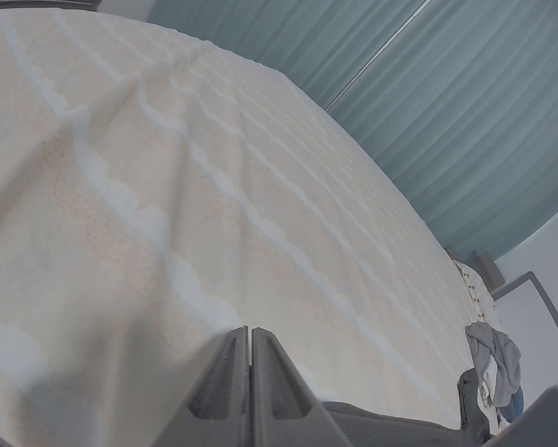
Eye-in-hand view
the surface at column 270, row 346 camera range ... 8 cm
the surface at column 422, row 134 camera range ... 115 cm
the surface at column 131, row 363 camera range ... 6 cm
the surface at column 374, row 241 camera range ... 30 cm
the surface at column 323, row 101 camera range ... 122 cm
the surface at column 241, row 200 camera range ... 16 cm
